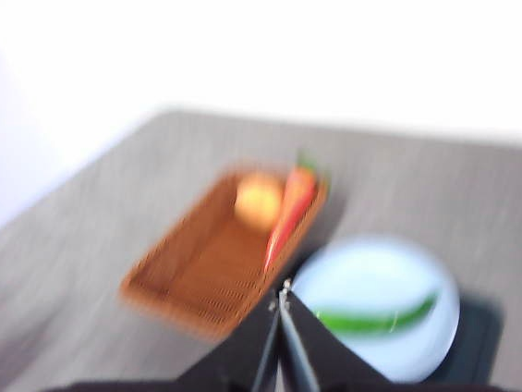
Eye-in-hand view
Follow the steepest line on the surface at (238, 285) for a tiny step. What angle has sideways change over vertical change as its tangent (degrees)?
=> 89
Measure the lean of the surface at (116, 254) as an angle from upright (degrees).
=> 90
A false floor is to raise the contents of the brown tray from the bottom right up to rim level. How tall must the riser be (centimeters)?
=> 5.7
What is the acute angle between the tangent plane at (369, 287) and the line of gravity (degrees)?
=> 88
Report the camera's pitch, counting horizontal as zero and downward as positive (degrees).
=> 38
